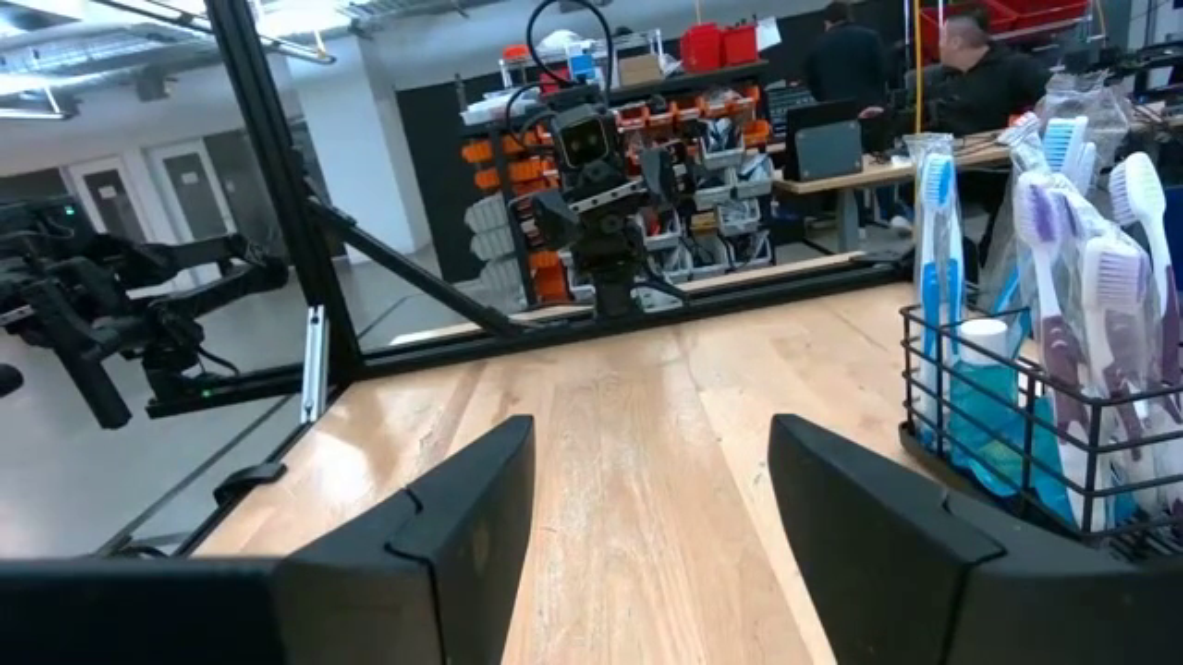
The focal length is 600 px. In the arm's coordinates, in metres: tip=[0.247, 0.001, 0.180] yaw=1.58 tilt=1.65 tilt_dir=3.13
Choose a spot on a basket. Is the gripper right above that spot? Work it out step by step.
Basket: pixel (991, 453)
Spot straight below the gripper: below the image
Gap right in the image ≈ 0.185 m
Gap up in the image ≈ 0.194 m
Image right, in the arm's axes = (cos(yaw), sin(yaw)) = (cos(1.58), sin(1.58)) = (-0.009, 1.000)
Image up, in the arm's axes = (-sin(yaw), cos(yaw)) = (-1.000, -0.009)
Move = gap right * image right + gap up * image up = 0.185 * (-0.009, 1.000) + 0.194 * (-1.000, -0.009) = (-0.196, 0.183) m
Target = tip + move = (0.247, 0.001) + (-0.196, 0.183) = (0.051, 0.184) m
Distance to move = sqrt((-0.196)^2 + 0.183^2) = 0.268 m
Lined up (within 0.02 m)? 0.268 >= 0.02, so no
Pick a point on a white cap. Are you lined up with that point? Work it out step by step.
White cap: pixel (984, 331)
Spot straight below the gripper: below the image
Gap right in the image ≈ 0.195 m
Gap up in the image ≈ 0.216 m
Image right, in the arm's axes = (cos(yaw), sin(yaw)) = (cos(1.58), sin(1.58)) = (-0.009, 1.000)
Image up, in the arm's axes = (-sin(yaw), cos(yaw)) = (-1.000, -0.009)
Move = gap right * image right + gap up * image up = 0.195 * (-0.009, 1.000) + 0.216 * (-1.000, -0.009) = (-0.218, 0.193) m
Target = tip + move = (0.247, 0.001) + (-0.218, 0.193) = (0.029, 0.194) m
Distance to move = sqrt((-0.218)^2 + 0.193^2) = 0.291 m
Lined up (within 0.02 m)? 0.291 >= 0.02, so no
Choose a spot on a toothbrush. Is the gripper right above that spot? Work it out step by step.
Toothbrush: pixel (1037, 222)
Spot straight below the gripper: below the image
Gap right in the image ≈ 0.170 m
Gap up in the image ≈ 0.141 m
Image right, in the arm's axes = (cos(yaw), sin(yaw)) = (cos(1.58), sin(1.58)) = (-0.009, 1.000)
Image up, in the arm's axes = (-sin(yaw), cos(yaw)) = (-1.000, -0.009)
Move = gap right * image right + gap up * image up = 0.170 * (-0.009, 1.000) + 0.141 * (-1.000, -0.009) = (-0.143, 0.169) m
Target = tip + move = (0.247, 0.001) + (-0.143, 0.169) = (0.104, 0.170) m
Distance to move = sqrt((-0.143)^2 + 0.169^2) = 0.221 m
Lined up (within 0.02 m)? 0.221 >= 0.02, so no
